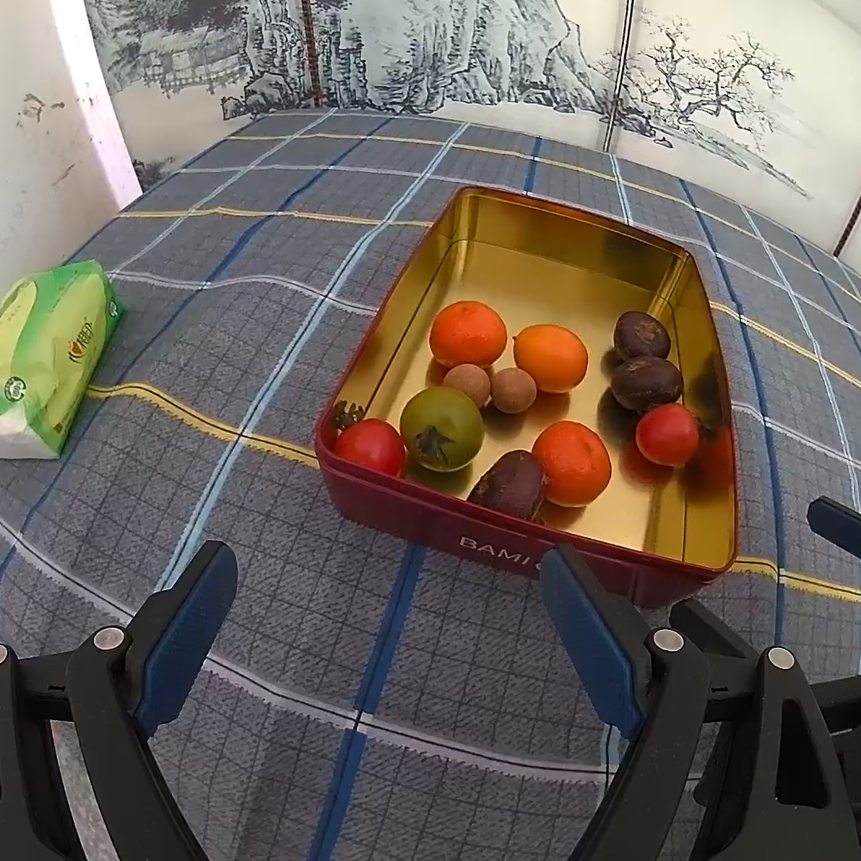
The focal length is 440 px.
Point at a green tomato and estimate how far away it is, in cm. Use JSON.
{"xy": [443, 430], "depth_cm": 18.3}
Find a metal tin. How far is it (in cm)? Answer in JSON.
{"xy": [539, 261], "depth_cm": 30.0}
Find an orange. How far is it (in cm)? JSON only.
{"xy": [571, 453], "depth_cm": 17.5}
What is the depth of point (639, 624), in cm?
7.3
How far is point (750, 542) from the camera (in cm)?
17.1
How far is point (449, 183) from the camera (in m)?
0.38
